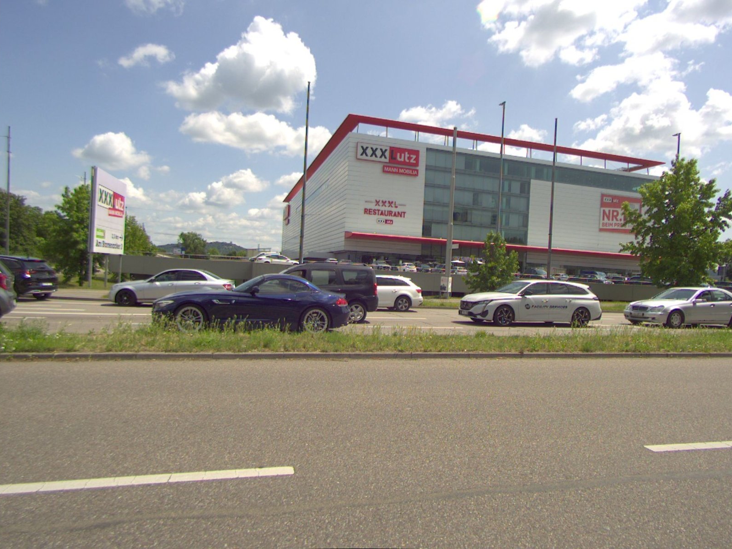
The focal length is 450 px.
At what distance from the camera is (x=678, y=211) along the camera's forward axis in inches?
1219

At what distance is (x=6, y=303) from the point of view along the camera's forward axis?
31.3ft

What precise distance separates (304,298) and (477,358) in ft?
12.7

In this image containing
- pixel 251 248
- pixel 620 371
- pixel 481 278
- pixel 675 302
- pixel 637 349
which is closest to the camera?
pixel 620 371

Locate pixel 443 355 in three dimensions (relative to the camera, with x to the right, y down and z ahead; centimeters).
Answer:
(124, 126, 727)

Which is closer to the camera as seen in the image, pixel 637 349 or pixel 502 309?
pixel 637 349

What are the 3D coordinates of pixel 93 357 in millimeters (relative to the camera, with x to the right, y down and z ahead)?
(-3652, 1060, 5999)

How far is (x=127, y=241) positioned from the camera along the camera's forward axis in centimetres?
4957

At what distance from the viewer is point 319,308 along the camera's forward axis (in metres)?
9.62

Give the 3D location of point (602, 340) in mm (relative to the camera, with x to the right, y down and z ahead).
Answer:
(4714, 1261, 8984)

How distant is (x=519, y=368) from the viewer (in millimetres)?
6782

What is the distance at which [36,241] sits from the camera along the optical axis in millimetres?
35377

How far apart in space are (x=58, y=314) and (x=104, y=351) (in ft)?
25.0

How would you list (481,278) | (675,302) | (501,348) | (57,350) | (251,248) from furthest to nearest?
1. (251,248)
2. (481,278)
3. (675,302)
4. (501,348)
5. (57,350)

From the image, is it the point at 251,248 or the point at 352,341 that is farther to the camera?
the point at 251,248

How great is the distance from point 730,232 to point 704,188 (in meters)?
3.95

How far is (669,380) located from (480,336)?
3.26 metres

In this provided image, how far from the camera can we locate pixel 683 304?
15.4 meters

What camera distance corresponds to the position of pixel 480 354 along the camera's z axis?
742 cm

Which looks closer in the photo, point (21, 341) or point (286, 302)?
point (21, 341)

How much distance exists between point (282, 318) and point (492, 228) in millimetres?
28071

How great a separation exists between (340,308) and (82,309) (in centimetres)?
965

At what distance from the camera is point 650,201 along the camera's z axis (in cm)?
3369
